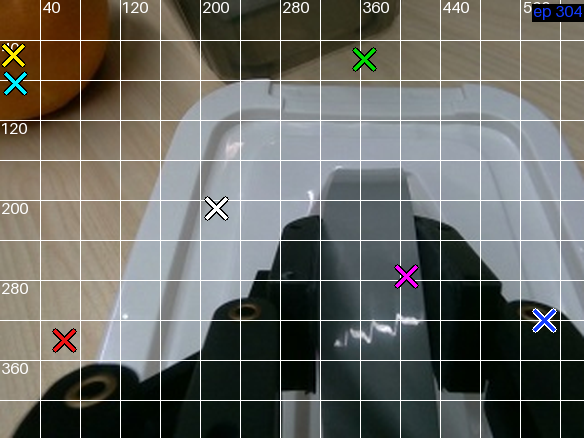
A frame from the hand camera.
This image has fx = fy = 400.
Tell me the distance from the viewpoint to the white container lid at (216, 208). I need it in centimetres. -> 17.0
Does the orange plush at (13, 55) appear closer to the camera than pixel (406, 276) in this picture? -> nope
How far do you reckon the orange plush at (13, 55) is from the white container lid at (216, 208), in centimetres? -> 12.3
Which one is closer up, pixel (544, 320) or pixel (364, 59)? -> pixel (544, 320)
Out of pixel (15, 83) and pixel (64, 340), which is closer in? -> pixel (64, 340)
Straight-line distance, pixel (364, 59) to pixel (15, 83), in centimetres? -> 18.2
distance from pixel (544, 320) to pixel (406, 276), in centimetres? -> 2.8
